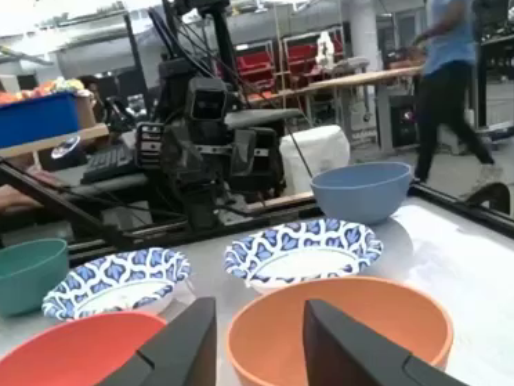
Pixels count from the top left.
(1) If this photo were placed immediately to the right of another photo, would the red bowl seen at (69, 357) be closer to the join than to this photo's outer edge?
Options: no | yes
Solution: yes
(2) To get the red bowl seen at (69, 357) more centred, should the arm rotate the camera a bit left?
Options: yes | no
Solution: yes
